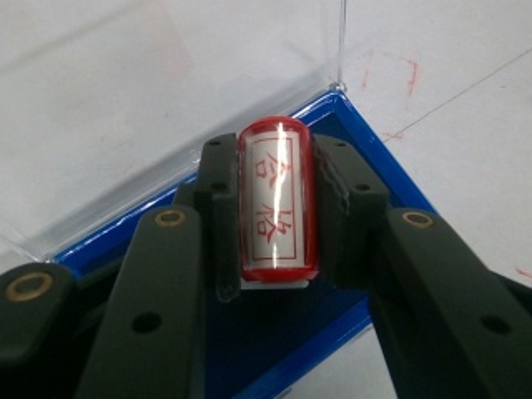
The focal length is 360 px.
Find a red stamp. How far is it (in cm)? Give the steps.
Pixel: (276, 200)
Endpoints: (277, 117), (277, 283)
Size in pixels = 283 - 117 = 166 px
Physical size ~ 4.7 cm
Distance = focal length * physical size / size in pixels = 360 * 4.7 / 166 = 10.2 cm
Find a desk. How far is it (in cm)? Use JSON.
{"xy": [481, 125], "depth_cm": 16.9}
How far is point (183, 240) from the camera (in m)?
0.07
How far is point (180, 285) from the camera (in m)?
0.06
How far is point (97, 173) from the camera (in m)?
0.15
